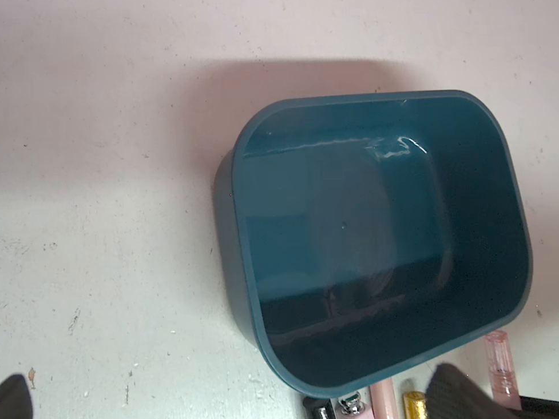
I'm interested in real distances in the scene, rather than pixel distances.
- Point (x=499, y=134) to point (x=551, y=186), how far? No need to be exact. Tell me briefly.
- About 19 cm, straight-line.
- How far into the scene is point (x=163, y=323), counting from the camera? No need to be exact. Tell me briefly.
- It's about 25 cm away.
- Between point (x=351, y=319) and point (x=81, y=366), which is nearer the lens? Tell me briefly.
- The closer one is point (x=81, y=366).
